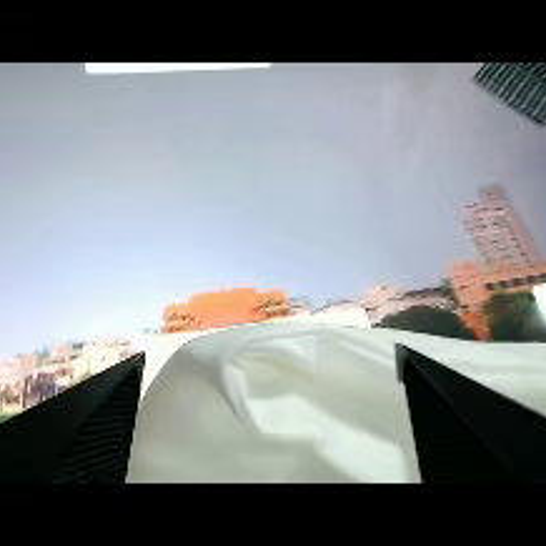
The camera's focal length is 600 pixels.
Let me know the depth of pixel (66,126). From the viewpoint of this photo, pixel (66,126) is 64.0 centimetres away.
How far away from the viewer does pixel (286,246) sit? Looking through the camera, pixel (286,246) is about 61.4 centimetres away.
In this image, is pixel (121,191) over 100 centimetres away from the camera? No.
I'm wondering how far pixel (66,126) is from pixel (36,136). The straight-line distance between pixel (36,136) and pixel (66,126) is 3.3 centimetres.
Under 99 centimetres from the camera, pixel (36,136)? Yes.
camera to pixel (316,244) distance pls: As far as I can tell, pixel (316,244) is 61.9 centimetres from the camera.
